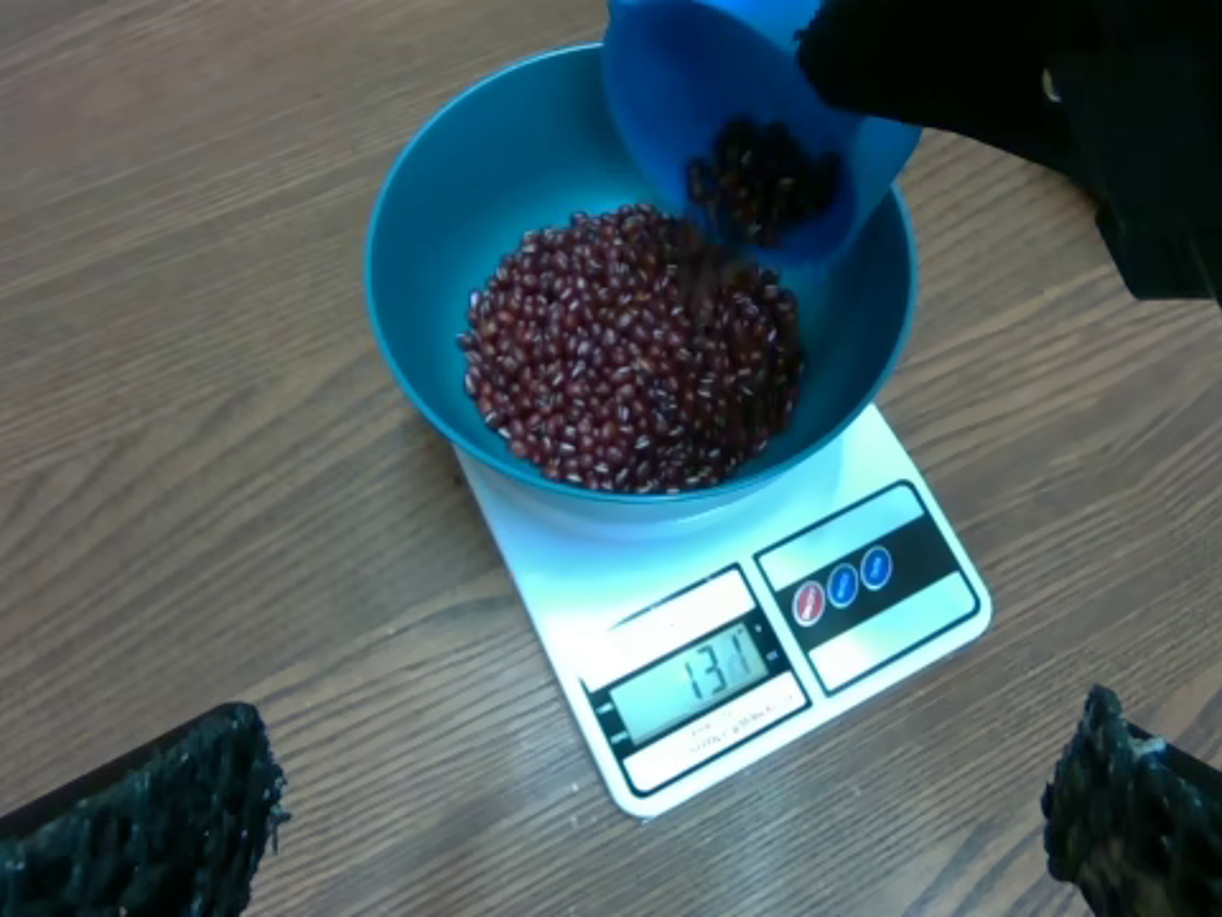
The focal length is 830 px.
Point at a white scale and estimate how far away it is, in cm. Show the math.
Position in the image: (731, 615)
Edges: (542, 643), (915, 466)
Apparent size = √((915 − 542)² + (643 − 466)²) = 413 px
Real size ≈ 15.1 cm
Distance from the camera = focal length × real size / apparent size = 830 × 15.1 / 413 = 30.3 cm
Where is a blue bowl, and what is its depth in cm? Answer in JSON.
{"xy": [515, 161], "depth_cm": 29.6}
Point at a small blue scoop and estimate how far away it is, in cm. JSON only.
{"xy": [703, 72], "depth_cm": 22.5}
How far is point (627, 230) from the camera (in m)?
0.307
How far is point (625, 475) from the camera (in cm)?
27.6
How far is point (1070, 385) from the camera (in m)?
0.353
